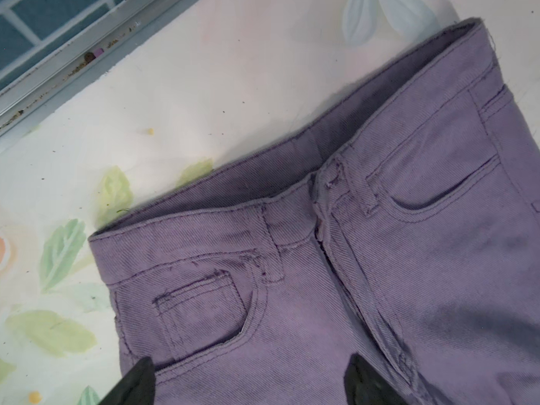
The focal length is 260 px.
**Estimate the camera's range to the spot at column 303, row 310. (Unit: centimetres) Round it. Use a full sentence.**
The spot at column 303, row 310 lies at roughly 20 centimeters from the camera.

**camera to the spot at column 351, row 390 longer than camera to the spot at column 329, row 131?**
no

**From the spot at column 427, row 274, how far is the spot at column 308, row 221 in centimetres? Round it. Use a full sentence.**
The vector from the spot at column 427, row 274 to the spot at column 308, row 221 has a length of 12 centimeters.

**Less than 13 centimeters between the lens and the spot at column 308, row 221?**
no

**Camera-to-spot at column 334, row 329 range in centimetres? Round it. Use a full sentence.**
The camera depth at the spot at column 334, row 329 is 20 centimeters.

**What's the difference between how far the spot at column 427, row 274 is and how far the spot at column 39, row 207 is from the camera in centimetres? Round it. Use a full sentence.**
The extra depth of the spot at column 427, row 274 over the spot at column 39, row 207 is 7 centimeters.

